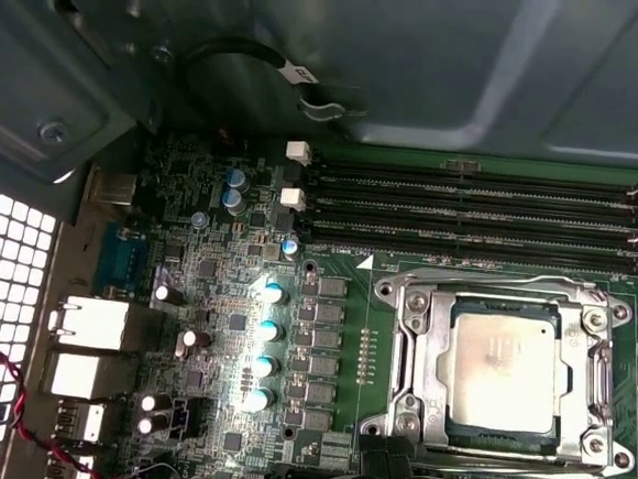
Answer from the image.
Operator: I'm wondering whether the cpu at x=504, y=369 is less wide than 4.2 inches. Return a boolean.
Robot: true
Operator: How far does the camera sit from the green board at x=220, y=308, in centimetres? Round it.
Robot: Looks like 18 centimetres.
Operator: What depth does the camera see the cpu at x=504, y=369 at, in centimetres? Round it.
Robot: It's 16 centimetres away.
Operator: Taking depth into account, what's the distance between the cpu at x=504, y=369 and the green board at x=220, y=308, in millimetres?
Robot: About 115 millimetres.
